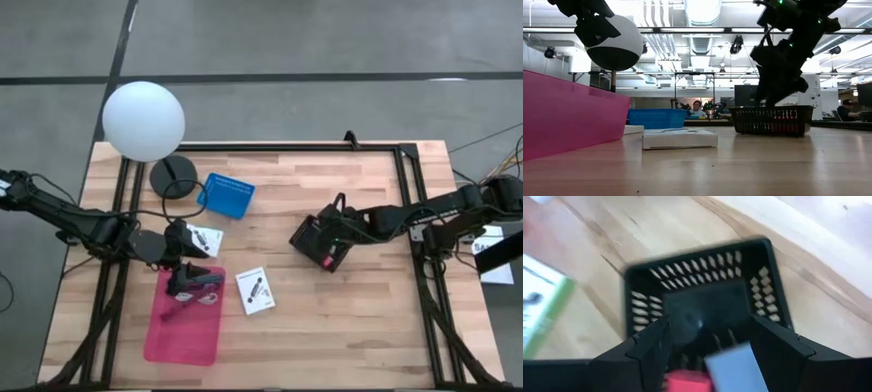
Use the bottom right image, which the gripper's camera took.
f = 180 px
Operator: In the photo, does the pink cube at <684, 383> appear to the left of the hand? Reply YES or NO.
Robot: YES
